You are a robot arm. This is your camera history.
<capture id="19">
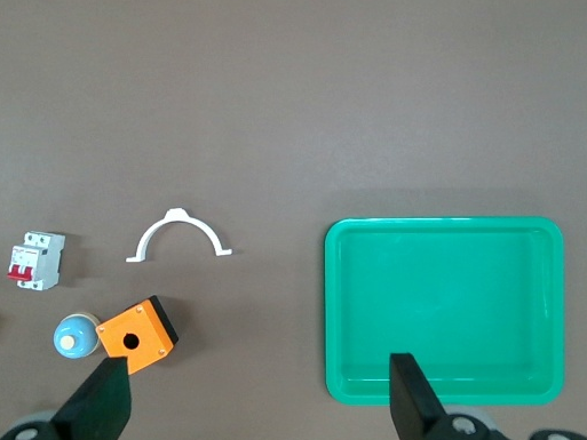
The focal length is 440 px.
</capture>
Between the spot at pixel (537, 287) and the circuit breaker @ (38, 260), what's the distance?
69.9 cm
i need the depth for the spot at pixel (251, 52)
63.5 cm
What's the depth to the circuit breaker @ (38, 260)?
59.4 cm
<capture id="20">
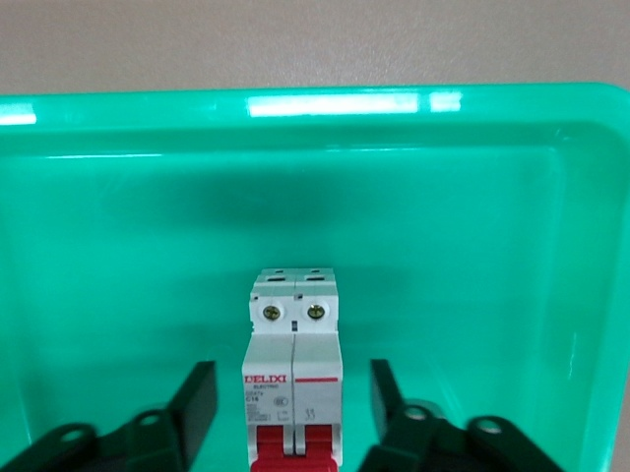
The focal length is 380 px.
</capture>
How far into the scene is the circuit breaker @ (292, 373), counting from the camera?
13.4 cm
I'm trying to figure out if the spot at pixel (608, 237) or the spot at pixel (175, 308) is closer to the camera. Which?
the spot at pixel (608, 237)
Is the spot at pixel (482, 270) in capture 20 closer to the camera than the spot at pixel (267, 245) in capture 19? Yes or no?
yes
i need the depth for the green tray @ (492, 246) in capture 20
18.9 cm
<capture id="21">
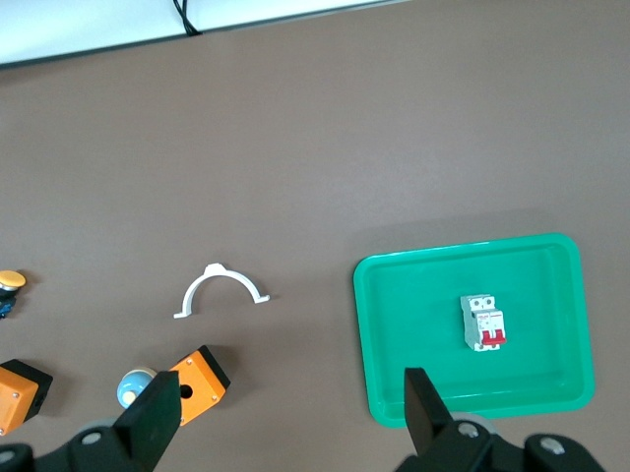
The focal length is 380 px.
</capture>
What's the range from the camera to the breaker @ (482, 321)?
52.4 cm
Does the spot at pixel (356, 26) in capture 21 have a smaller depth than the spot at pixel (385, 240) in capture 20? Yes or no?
no
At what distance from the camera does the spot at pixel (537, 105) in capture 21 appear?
57.7 cm
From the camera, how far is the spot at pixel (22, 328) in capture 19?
65.8 cm
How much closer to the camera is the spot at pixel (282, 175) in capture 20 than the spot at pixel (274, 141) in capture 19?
46.1 cm
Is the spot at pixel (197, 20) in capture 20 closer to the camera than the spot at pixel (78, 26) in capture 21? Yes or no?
yes
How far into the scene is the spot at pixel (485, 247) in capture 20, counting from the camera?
18.9 cm
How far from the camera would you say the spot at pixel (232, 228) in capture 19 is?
64.8 cm
